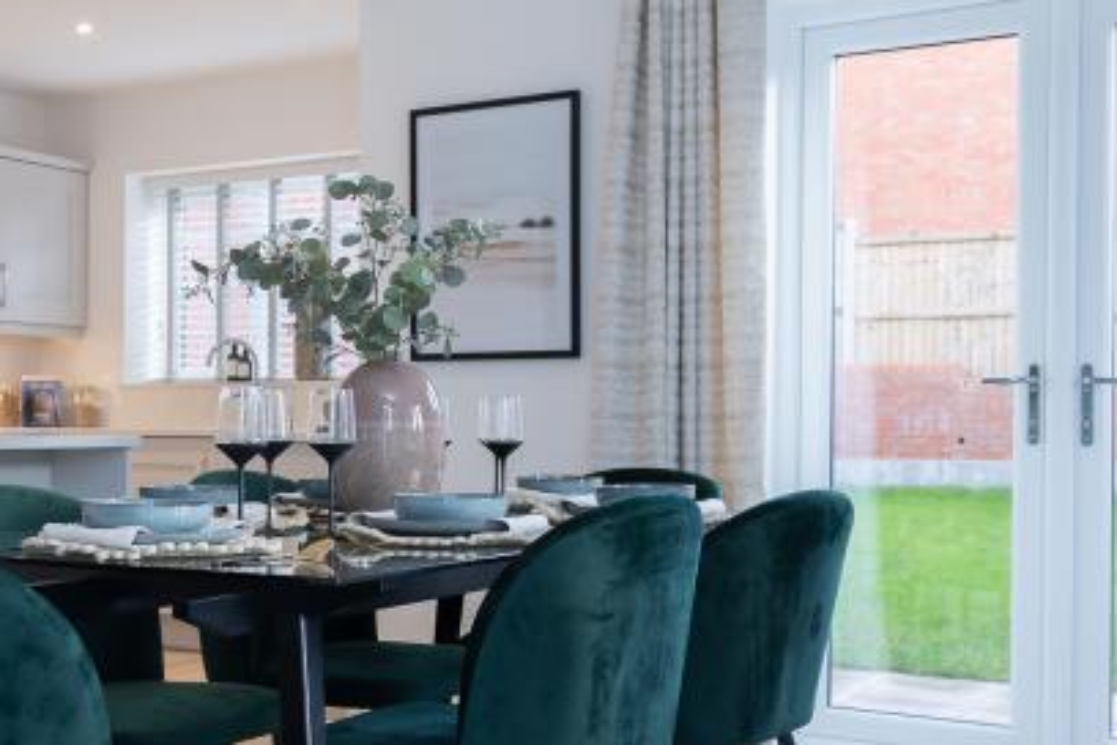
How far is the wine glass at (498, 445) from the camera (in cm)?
284.8
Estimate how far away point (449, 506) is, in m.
2.496
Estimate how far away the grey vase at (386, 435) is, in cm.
280.3
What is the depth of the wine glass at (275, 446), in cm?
241.8
